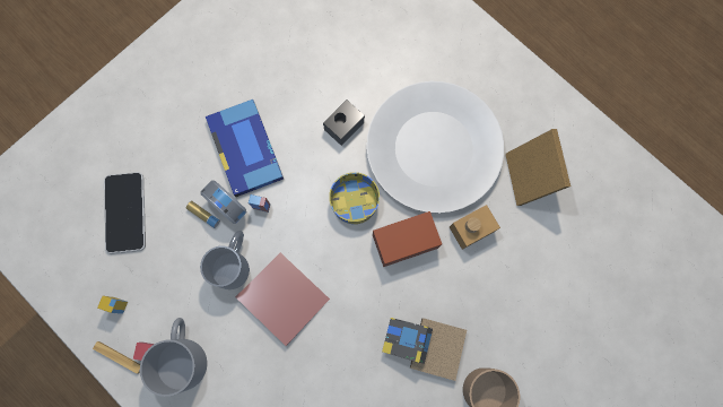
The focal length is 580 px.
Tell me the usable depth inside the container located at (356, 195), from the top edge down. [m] 0.04 metres.
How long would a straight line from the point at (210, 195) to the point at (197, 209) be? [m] 0.08 metres.
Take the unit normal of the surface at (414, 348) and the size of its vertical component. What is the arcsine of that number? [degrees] 64 degrees.
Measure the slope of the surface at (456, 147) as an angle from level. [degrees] 0 degrees.
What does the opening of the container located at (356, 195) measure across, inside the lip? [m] 0.09 metres.
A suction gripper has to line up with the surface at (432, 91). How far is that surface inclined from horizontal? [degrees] 24 degrees.
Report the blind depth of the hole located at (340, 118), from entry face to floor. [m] 0.02 metres.
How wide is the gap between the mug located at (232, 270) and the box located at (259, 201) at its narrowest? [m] 0.05 metres.
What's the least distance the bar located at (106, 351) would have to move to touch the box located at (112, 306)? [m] 0.06 metres.
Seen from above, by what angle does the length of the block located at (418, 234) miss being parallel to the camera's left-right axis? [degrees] 19 degrees.
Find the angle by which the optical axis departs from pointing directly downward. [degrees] 12 degrees.
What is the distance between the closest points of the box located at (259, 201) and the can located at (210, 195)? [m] 0.01 metres.
